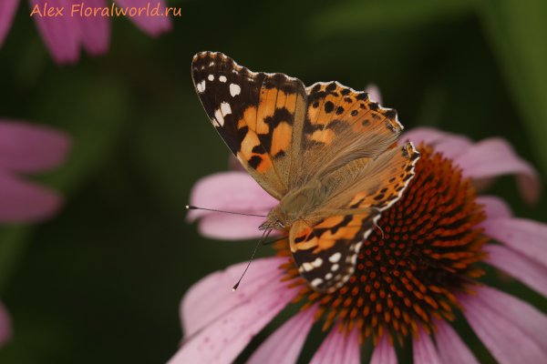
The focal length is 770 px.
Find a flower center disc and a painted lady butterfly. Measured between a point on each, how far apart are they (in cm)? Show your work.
Flower center disc: at (408, 257), depth: about 11.2 cm
Painted lady butterfly: at (310, 157), depth: about 12.3 cm
Offset across the image: about 2.0 cm
Depth offset = 12.3 - 11.2 = 1.1 cm
Total distance = sqrt(offset across the image^2 + depth offset^2) = sqrt(2.0^2 + 1.1^2) = 2.3 cm
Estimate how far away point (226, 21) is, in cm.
14.5
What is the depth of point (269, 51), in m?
0.145
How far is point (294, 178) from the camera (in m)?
0.124
